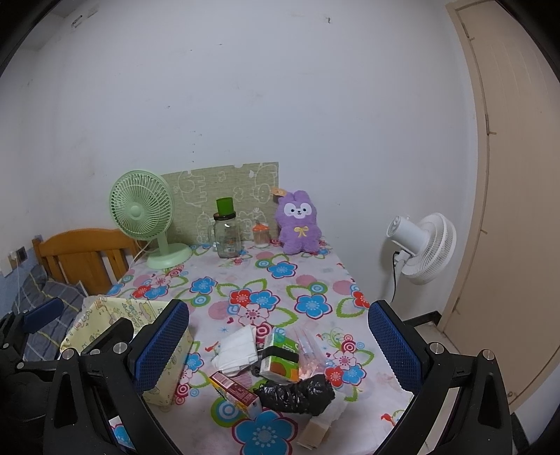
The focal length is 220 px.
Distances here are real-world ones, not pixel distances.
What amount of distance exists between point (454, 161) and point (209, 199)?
1.14 m

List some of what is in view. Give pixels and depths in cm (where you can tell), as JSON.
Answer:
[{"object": "green tissue pack", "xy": [281, 360], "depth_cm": 26.6}, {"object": "clear plastic sleeve", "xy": [310, 350]}, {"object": "crumpled black plastic bag", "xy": [296, 393], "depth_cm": 21.9}, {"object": "folded white cloth", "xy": [238, 352], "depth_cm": 28.8}, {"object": "white standing fan", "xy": [425, 246], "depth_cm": 65.5}, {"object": "red-and-yellow carton", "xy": [234, 389], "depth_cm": 22.2}]

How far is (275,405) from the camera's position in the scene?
0.716ft

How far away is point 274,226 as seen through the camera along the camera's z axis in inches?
31.76

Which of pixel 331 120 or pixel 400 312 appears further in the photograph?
pixel 400 312

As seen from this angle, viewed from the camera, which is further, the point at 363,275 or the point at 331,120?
the point at 363,275

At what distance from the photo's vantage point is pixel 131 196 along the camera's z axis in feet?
1.60

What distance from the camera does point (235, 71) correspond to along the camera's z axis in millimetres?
572

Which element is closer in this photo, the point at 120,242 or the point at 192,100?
the point at 192,100

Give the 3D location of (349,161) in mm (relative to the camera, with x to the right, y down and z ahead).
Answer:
(265, -290, 732)

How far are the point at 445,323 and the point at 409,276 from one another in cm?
79.3

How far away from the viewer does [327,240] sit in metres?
0.84

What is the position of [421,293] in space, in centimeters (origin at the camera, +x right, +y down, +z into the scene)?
(83.3, 31.0, 102.2)

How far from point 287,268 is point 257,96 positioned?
22.89 inches

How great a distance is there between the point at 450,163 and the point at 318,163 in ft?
2.28

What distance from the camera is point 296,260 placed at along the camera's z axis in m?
0.65

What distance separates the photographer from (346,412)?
0.708ft

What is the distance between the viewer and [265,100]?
2.062 ft
